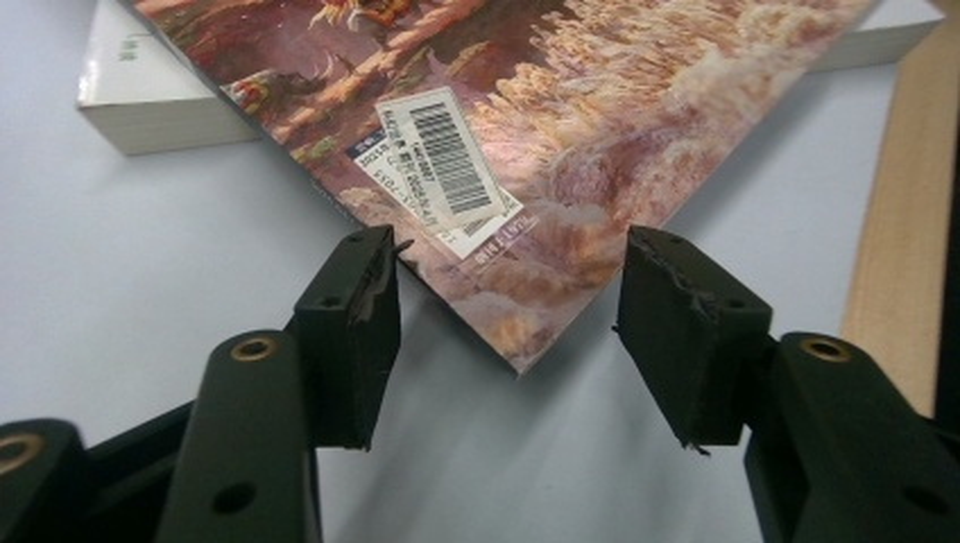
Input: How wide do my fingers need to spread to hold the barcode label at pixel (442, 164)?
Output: 0.019 m
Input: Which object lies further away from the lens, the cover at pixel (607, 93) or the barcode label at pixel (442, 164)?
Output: the cover
